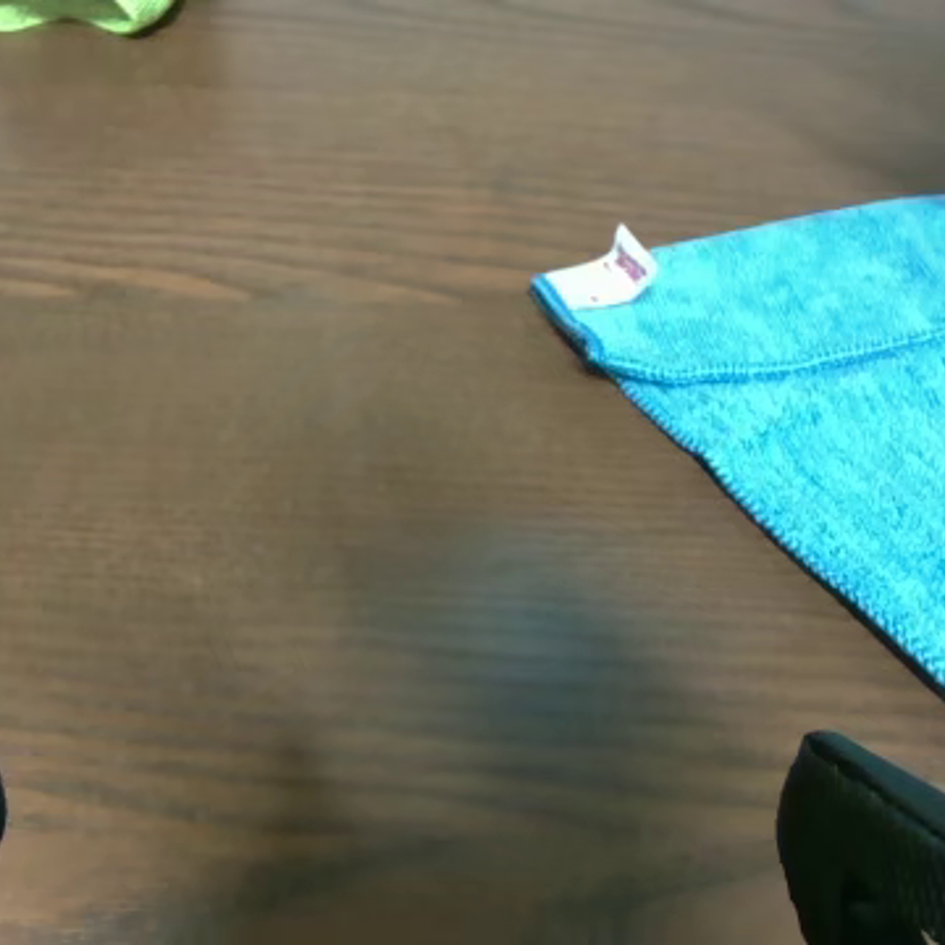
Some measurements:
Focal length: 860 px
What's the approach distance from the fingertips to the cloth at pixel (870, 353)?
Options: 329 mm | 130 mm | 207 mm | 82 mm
207 mm
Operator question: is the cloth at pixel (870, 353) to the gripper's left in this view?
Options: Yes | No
No
